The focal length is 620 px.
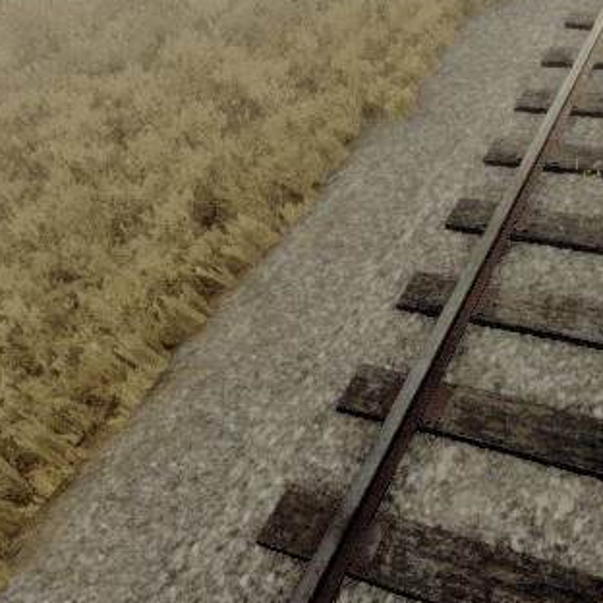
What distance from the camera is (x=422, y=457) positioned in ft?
11.5

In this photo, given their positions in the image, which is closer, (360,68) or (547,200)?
(547,200)

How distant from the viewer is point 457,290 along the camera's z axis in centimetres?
419

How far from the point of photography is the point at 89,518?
402 cm

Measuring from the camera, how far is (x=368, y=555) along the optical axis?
10.1 feet

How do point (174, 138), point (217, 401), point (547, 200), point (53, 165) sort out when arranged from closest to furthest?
point (217, 401) → point (547, 200) → point (174, 138) → point (53, 165)

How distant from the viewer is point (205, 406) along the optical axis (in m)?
4.48

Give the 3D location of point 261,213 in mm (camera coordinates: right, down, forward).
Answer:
(-311, -774, 6314)

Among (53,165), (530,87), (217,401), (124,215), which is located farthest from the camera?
(53,165)

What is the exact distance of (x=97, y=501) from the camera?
4.13 metres

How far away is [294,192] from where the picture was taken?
22.7 ft

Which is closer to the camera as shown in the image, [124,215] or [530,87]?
[530,87]

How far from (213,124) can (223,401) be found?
433 centimetres

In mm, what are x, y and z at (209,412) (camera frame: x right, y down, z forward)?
(-608, 798, 4430)

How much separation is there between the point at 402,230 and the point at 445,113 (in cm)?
220

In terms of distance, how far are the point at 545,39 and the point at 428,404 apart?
18.1ft

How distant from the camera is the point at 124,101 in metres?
9.39

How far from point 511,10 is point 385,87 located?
2.89m

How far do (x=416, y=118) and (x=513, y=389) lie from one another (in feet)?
13.2

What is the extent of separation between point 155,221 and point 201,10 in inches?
222

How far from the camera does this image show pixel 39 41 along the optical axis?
11.6 meters

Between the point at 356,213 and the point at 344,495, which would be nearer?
the point at 344,495

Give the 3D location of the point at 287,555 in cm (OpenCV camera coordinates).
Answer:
(-8, 139, 326)
